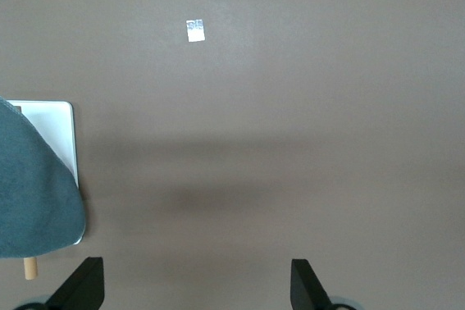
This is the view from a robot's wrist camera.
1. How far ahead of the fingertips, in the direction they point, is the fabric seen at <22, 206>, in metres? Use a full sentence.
To be level with the fabric seen at <22, 206>, the gripper must still advance 0.247 m.
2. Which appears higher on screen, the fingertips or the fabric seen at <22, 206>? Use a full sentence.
In the photo, the fabric seen at <22, 206> appears higher than the fingertips.
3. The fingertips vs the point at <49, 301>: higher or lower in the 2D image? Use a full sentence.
In the 2D image, the fingertips appear higher than the point at <49, 301>.
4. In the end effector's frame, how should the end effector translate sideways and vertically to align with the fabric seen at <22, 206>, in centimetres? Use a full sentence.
To line the gripper up with the fabric seen at <22, 206> in its own frame, it should move 24.8 cm to the left and 4.1 cm down.
